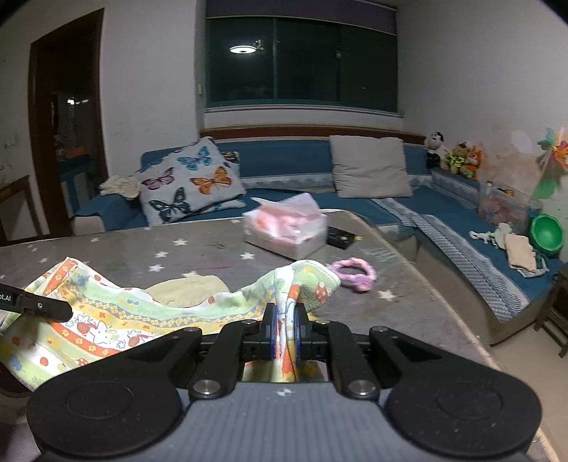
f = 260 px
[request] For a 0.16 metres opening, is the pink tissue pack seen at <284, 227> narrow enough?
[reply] Yes
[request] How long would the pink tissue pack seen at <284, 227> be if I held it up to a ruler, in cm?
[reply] Roughly 14.6 centimetres
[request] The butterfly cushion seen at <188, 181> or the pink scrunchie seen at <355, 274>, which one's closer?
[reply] The pink scrunchie
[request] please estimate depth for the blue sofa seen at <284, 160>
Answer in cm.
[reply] Roughly 178.6 centimetres
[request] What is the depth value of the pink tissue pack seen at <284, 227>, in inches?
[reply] Roughly 16.0 inches
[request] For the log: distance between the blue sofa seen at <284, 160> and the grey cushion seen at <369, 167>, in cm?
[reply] Roughly 60.1 centimetres
